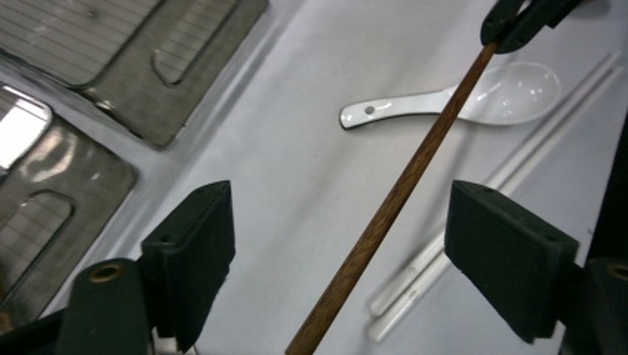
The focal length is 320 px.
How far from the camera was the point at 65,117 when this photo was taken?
229mm

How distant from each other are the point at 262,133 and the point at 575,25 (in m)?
0.243

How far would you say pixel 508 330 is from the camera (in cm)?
17.4

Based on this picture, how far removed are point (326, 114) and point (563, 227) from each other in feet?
0.529

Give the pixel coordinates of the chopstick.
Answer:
(400, 194)

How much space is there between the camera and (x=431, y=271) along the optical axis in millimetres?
185

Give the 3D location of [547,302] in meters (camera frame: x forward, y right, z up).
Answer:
(0.063, 0.047, -0.025)

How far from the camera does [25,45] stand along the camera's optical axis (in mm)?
254

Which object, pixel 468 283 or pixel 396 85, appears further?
pixel 396 85

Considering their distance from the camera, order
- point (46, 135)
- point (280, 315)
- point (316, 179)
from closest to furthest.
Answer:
point (46, 135)
point (280, 315)
point (316, 179)

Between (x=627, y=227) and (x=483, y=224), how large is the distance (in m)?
0.200

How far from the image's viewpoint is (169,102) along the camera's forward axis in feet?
0.658

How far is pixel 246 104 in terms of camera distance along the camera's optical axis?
8.99 inches

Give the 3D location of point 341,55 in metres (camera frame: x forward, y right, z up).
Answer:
(0.237, 0.021, 0.090)

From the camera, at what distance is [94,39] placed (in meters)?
0.253

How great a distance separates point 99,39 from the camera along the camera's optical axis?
25.2cm

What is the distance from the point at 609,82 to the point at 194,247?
28.5cm

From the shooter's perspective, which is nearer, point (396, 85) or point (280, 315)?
point (280, 315)
